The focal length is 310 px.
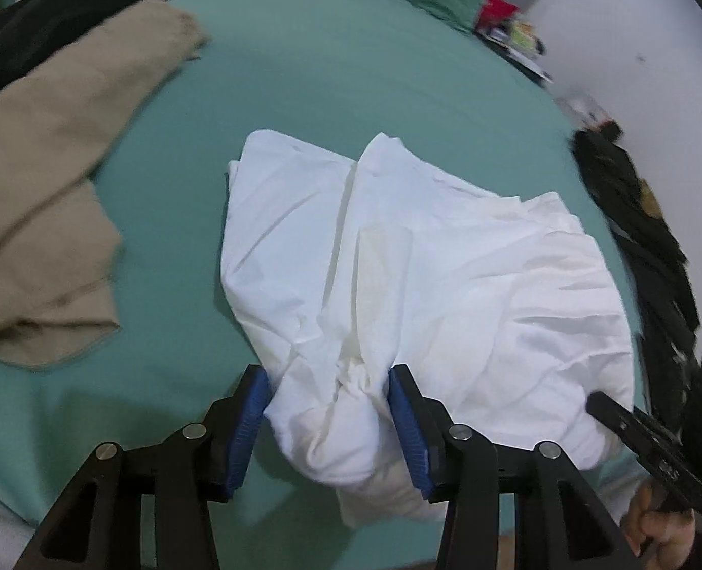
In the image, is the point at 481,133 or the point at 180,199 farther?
the point at 481,133

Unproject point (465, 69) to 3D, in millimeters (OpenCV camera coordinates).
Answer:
(221, -403, 456)

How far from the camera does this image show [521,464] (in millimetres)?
65

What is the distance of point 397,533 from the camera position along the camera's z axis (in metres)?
0.11

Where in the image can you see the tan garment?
(36, 171)

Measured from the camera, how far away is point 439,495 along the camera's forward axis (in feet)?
0.21

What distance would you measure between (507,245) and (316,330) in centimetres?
13.5

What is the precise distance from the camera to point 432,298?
15.1 centimetres

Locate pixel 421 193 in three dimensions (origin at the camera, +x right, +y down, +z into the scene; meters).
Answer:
(0.045, -0.057, 0.189)

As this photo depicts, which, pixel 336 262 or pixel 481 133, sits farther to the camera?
pixel 481 133

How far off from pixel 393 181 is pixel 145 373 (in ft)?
0.55

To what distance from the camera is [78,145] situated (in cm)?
9.8

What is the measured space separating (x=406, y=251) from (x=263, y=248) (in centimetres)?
6.9

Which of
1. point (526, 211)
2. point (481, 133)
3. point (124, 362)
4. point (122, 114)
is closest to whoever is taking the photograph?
point (124, 362)

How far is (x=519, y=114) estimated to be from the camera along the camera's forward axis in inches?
18.77

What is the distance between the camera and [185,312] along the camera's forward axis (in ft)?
0.38

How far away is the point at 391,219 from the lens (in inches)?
6.51
